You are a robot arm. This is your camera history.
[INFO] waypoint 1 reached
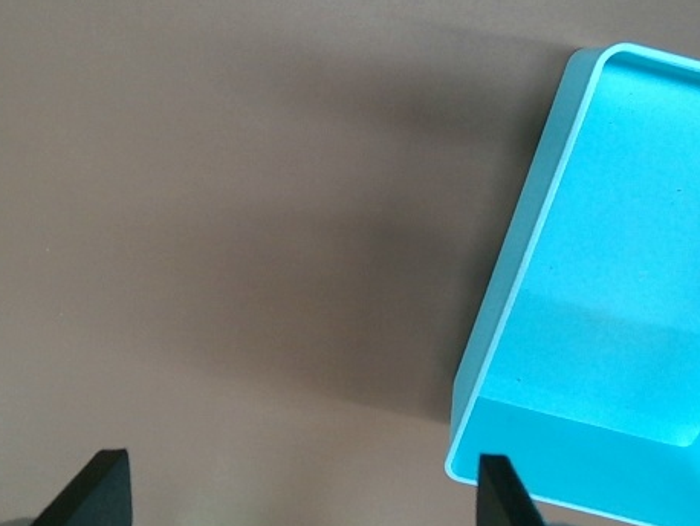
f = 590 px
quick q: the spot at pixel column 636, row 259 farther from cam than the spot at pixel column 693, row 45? yep
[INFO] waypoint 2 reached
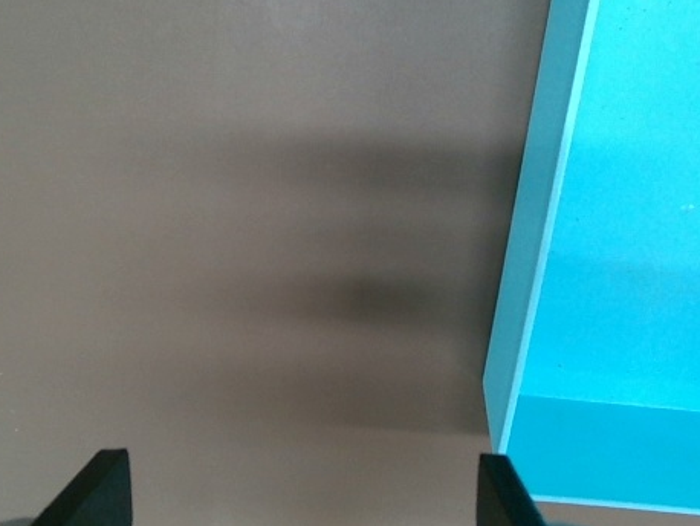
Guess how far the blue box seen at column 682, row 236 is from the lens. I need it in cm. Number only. 39.3
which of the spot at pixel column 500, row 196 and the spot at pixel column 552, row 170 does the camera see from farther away spot at pixel column 500, row 196
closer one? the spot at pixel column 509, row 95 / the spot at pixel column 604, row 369 spot at pixel column 509, row 95
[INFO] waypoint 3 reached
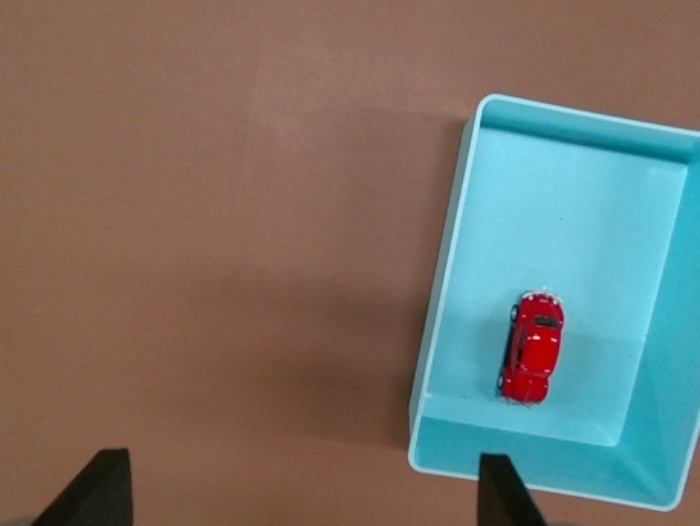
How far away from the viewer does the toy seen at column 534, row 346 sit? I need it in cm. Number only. 54.5
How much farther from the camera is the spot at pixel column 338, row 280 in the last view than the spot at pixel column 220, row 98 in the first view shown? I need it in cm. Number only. 13.3
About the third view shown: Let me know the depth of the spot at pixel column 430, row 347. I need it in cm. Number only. 48.8
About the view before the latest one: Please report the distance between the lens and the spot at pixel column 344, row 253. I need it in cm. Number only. 40.7
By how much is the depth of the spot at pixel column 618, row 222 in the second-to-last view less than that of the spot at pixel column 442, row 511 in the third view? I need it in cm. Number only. 22.7
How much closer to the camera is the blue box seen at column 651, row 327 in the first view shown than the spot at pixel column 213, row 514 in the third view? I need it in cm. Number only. 13.3
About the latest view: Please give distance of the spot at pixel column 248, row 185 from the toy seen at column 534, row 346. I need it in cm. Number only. 30.8
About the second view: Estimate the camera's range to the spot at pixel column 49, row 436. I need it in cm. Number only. 47.0
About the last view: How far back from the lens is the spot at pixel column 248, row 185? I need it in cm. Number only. 57.0
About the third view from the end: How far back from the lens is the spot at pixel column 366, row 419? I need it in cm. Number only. 55.9
